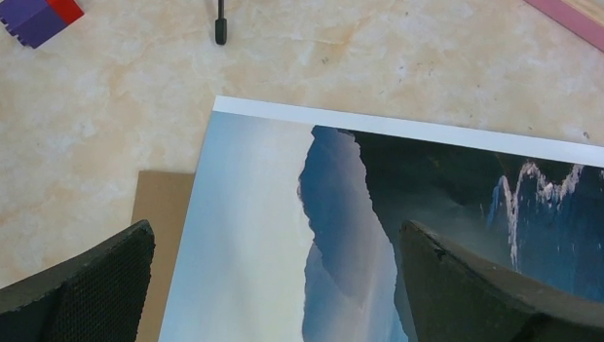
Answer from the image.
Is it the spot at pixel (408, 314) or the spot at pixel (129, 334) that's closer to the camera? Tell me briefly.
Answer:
Going with the spot at pixel (129, 334).
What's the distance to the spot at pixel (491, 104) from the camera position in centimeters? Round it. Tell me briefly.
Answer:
About 36 centimeters.
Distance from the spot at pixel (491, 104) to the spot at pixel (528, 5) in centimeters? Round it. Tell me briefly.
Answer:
approx 11 centimeters
